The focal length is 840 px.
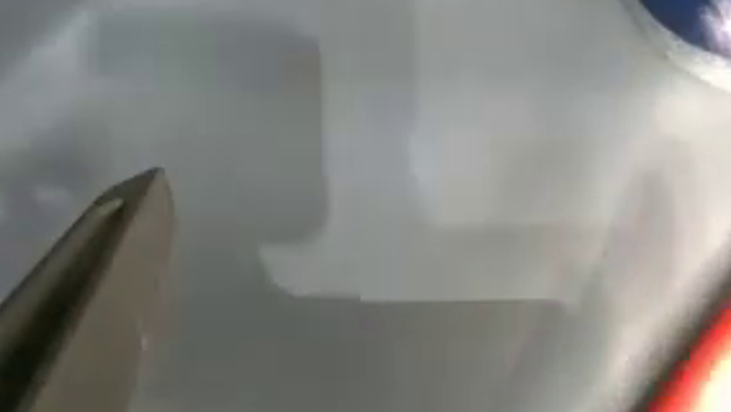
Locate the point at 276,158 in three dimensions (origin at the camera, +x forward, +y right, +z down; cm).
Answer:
(17.9, -1.8, -0.9)

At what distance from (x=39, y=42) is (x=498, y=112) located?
97 mm

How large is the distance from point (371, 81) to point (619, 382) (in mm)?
82

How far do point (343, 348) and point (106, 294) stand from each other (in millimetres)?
70

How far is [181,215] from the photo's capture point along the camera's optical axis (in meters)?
0.176

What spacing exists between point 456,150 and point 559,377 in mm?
52

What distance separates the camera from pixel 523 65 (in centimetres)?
18.5

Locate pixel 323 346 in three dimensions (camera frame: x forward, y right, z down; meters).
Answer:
(0.169, -0.008, 0.028)

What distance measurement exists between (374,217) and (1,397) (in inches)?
3.73

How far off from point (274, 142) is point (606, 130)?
0.071 meters

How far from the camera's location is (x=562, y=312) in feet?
0.561

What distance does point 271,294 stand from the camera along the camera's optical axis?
17.2 centimetres

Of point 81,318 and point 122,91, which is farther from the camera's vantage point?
point 122,91

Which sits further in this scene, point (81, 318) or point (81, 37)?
point (81, 37)

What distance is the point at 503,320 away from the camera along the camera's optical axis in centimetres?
17.0

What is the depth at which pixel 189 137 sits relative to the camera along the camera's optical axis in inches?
7.10

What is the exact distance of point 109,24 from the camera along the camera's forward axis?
7.35 inches

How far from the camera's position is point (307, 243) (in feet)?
0.573

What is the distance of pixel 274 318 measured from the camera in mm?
171

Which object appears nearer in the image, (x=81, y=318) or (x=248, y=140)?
(x=81, y=318)

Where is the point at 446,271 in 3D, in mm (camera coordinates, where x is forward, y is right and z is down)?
(173, 17, 14)
